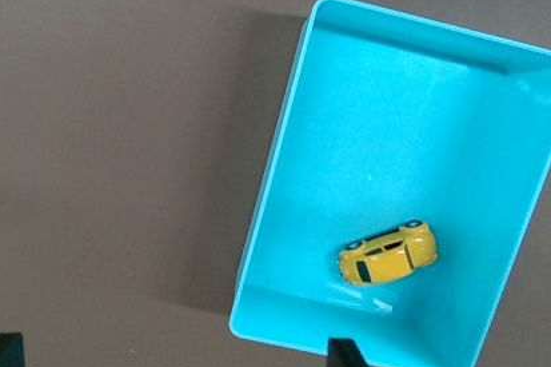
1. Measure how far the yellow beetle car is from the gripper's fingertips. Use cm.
42.9 cm
